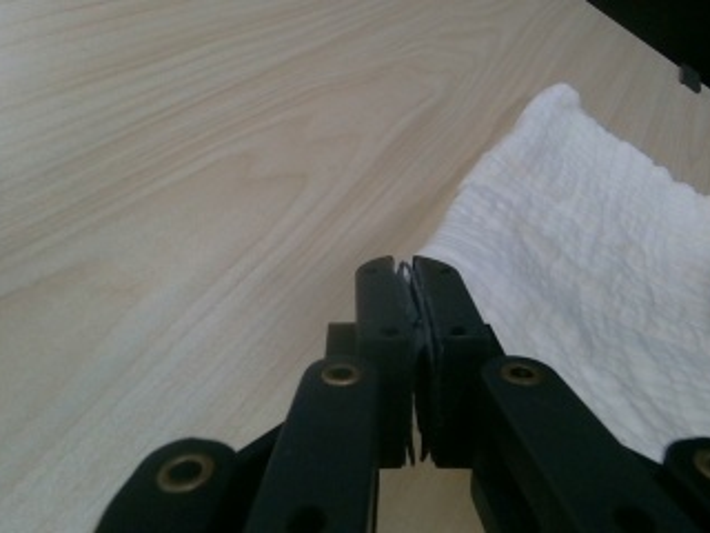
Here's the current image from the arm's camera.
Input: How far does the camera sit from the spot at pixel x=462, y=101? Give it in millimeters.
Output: Approximately 276 millimeters.
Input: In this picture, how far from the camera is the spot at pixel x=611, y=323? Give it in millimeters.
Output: About 203 millimeters from the camera.
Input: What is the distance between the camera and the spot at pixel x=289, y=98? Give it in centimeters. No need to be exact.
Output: It's 22 centimeters away.
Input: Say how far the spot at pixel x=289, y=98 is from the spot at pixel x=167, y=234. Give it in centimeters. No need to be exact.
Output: Close to 10 centimeters.
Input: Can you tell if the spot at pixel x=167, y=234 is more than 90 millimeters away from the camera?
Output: Yes
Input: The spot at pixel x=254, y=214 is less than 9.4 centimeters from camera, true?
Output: No
